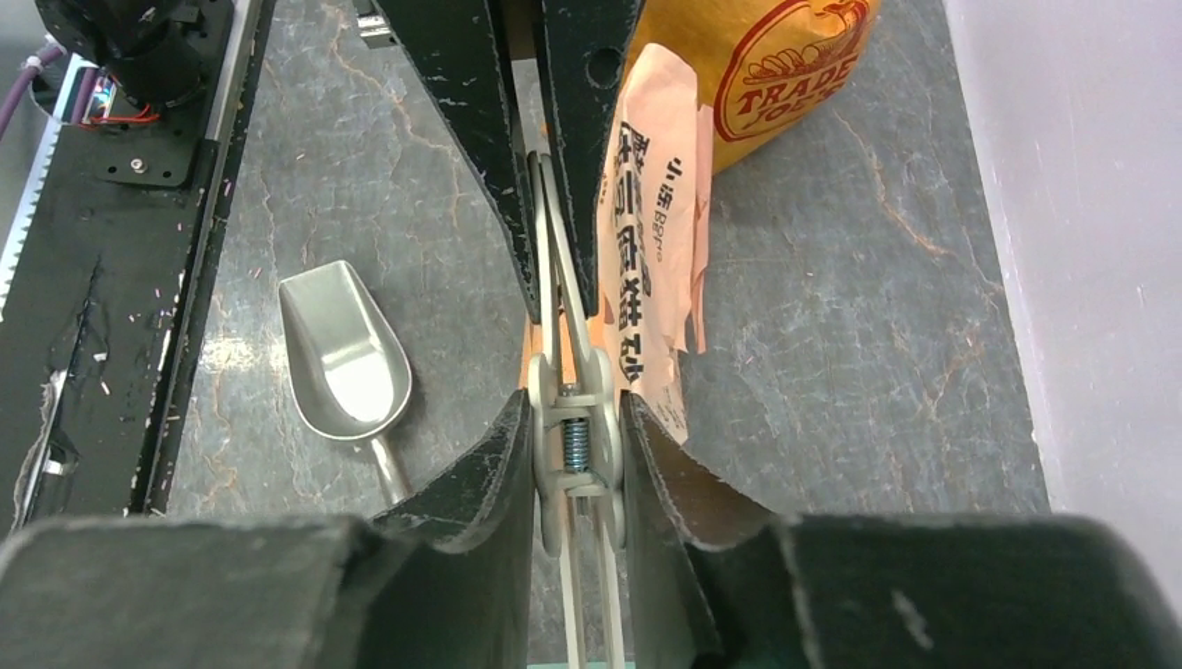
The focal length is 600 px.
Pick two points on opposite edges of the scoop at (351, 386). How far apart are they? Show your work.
Real size ≈ 8.1 cm
Edges: (296, 405), (409, 368)
Size in the image = √((409 − 296)² + (405 − 368)²) = 119 px
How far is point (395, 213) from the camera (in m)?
0.509
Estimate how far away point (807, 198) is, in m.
0.574
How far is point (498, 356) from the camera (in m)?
0.485
